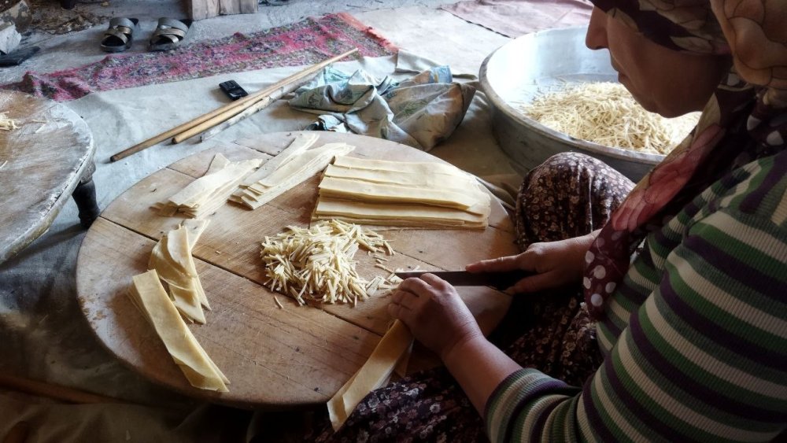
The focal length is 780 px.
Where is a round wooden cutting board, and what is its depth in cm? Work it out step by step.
Position in the image: (240, 296)
Endpoints: (79, 289), (514, 252)
Size in pixels = √((514 − 79)² + (289 − 252)²) = 437 px
Physical size ≈ 67.0 cm
Depth = focal length × physical size ÷ size in pixels = 780 × 67.0 ÷ 437 = 119.6 cm
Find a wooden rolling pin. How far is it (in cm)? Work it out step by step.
Position in the image: (230, 107)
Endpoints: (109, 159), (357, 50)
Size in pixels = √((357 − 109)² + (159 − 50)²) = 271 px
Physical size ≈ 69.8 cm
Depth = focal length × physical size ÷ size in pixels = 780 × 69.8 ÷ 271 = 200.9 cm
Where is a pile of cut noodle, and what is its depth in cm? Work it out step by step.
Position in the image: (608, 118)
Endpoints: (523, 104), (687, 134)
Size in pixels = √((687 − 523)² + (134 − 104)²) = 167 px
Physical size ≈ 40.1 cm
Depth = focal length × physical size ÷ size in pixels = 780 × 40.1 ÷ 167 = 187.3 cm
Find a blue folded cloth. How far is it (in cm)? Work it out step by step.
Position in the image: (387, 105)
Endpoints: (290, 101), (466, 108)
Size in pixels = √((466 − 290)² + (108 − 101)²) = 176 px
Physical size ≈ 46.2 cm
Depth = focal length × physical size ÷ size in pixels = 780 × 46.2 ÷ 176 = 204.8 cm
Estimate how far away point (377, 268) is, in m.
1.240
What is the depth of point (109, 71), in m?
2.255
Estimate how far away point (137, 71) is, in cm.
227.4
